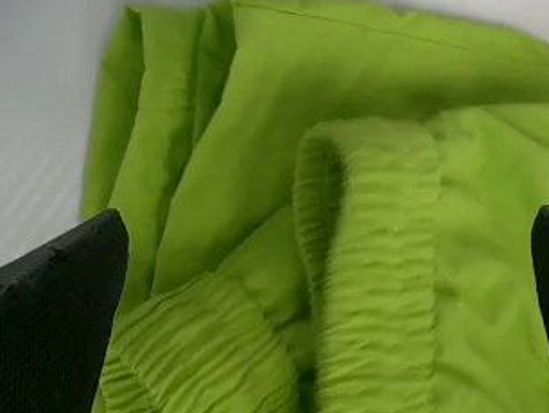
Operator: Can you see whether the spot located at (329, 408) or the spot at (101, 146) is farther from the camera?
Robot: That would be the spot at (101, 146).
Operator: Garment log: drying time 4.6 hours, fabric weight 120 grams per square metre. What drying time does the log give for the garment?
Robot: The log gives a drying time of 4.6 hours.
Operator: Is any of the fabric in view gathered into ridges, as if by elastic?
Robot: Yes, it is.
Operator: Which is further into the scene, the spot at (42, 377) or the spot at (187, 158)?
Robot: That's the spot at (187, 158).
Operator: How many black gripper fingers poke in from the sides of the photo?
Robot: Two black gripper fingers are visible, one on each side.
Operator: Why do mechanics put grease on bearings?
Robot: Grease reduces friction and wear between the moving parts.
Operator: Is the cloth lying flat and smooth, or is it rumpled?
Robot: It is rumpled, with folds and creases.
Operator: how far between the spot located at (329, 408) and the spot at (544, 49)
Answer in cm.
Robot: That's roughly 19.7 cm.
